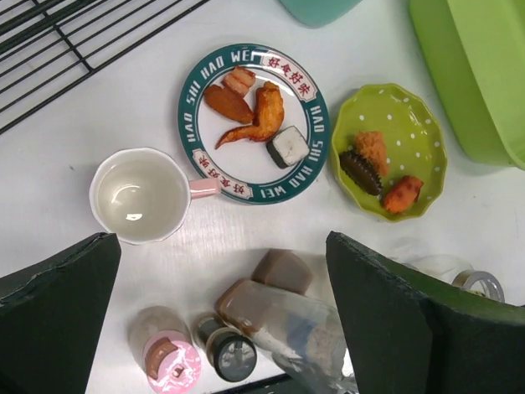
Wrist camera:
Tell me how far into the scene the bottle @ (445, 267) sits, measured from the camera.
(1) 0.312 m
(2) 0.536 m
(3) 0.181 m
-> (2)
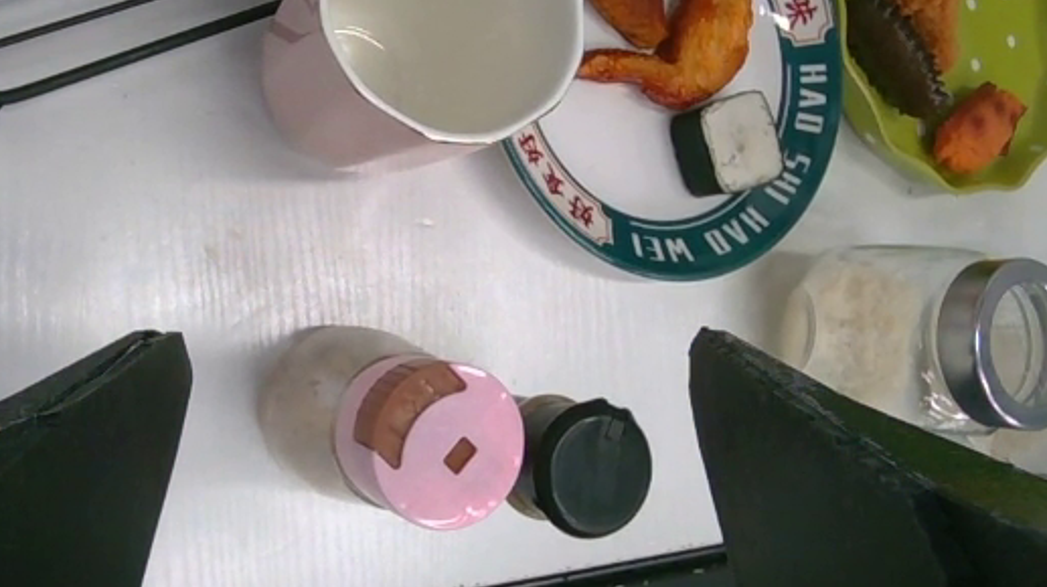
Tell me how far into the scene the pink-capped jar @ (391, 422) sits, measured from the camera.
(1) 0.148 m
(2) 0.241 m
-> (2)
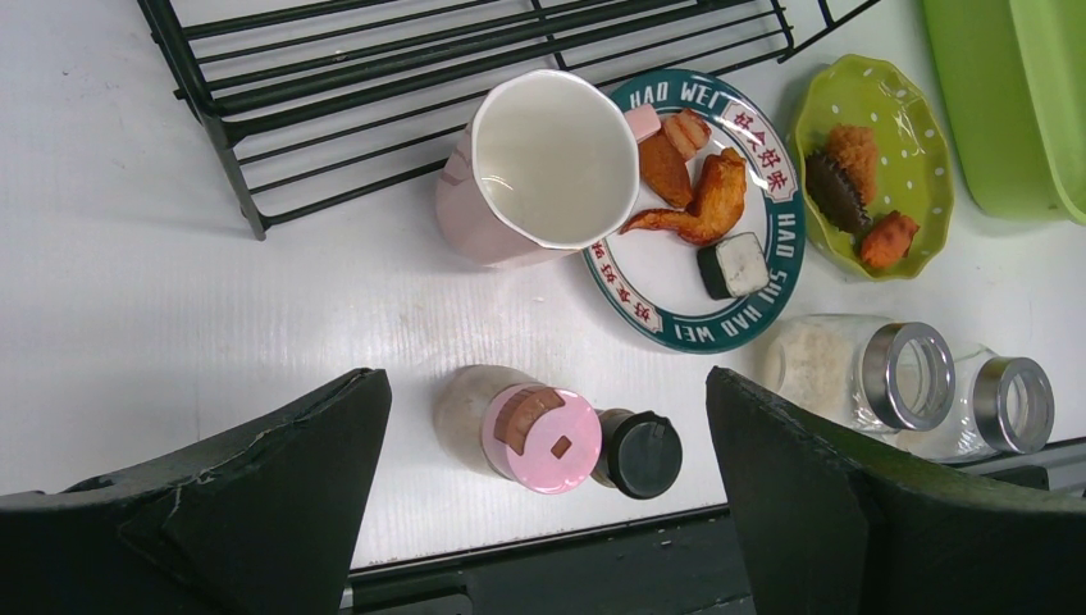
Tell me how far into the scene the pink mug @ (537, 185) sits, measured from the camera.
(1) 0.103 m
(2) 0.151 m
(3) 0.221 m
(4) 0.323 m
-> (4)
